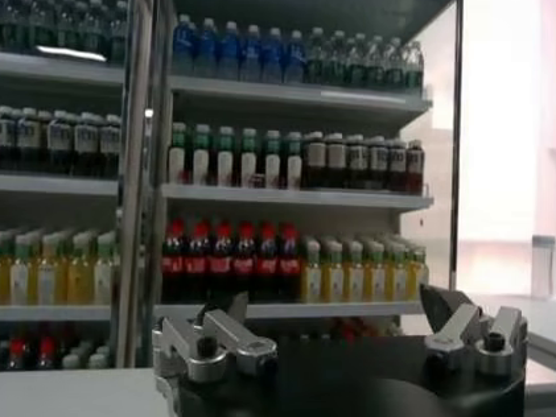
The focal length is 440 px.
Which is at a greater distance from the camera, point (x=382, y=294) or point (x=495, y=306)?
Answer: Point (x=382, y=294) is the more distant one.
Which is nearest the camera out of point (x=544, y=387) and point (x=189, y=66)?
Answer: Point (x=189, y=66), it seems.
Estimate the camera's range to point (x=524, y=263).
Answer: About 6.8 feet from the camera.
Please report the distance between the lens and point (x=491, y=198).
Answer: 6.7 feet from the camera.
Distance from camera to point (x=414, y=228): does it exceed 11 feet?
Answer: no
